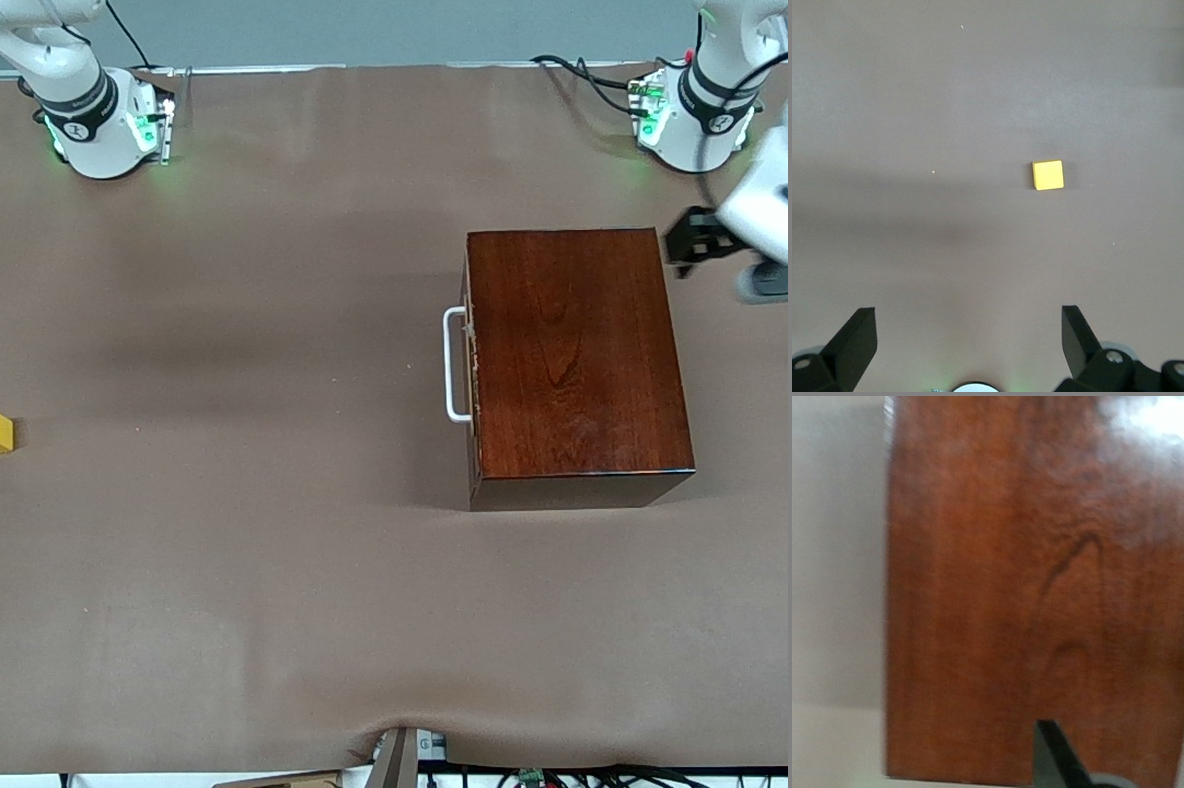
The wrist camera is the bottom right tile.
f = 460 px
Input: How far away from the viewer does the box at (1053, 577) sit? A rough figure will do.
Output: about 0.35 m
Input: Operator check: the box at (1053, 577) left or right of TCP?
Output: right
